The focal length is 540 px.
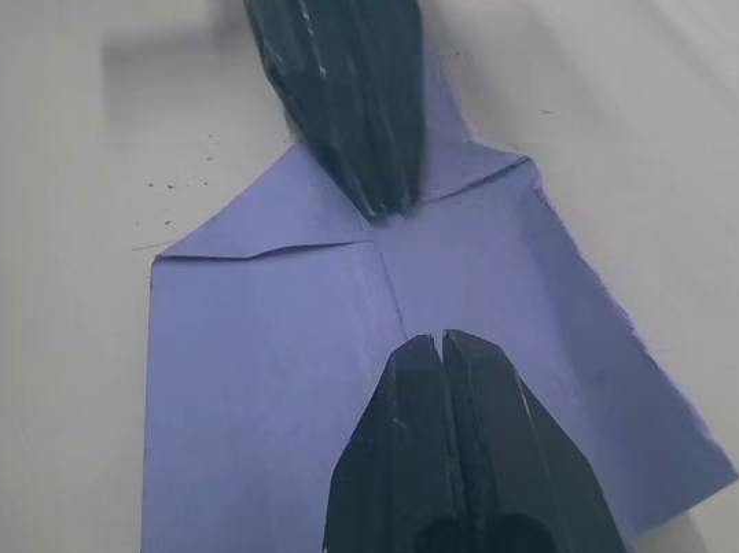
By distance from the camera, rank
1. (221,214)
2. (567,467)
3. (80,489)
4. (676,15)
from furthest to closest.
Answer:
(676,15)
(221,214)
(80,489)
(567,467)

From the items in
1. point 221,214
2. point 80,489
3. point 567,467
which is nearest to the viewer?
point 567,467

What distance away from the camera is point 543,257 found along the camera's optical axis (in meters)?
0.113

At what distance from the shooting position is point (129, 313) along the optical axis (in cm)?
10.7

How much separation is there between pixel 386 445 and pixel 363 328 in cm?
4.6

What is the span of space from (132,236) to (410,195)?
0.197 feet

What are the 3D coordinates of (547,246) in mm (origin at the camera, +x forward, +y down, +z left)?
(114, -6, -38)

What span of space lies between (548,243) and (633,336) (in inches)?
1.04

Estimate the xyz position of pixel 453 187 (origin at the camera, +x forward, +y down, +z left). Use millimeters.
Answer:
(124, -20, -19)

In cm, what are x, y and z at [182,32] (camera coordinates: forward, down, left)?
(14.4, -6.3, 4.9)

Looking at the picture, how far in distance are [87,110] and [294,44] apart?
5.3cm

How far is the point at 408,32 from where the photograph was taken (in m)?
0.138

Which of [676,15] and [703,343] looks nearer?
[703,343]

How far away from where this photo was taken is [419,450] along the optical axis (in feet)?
0.212

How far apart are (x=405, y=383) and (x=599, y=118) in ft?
0.321

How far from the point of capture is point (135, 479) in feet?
0.304

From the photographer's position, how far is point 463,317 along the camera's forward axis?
0.110 meters

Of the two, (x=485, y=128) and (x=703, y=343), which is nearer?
(x=703, y=343)

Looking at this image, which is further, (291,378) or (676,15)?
(676,15)

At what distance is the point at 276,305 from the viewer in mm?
110

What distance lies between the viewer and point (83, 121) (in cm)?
13.2

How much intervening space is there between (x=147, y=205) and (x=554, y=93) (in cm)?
10.4

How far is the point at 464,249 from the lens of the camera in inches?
4.61
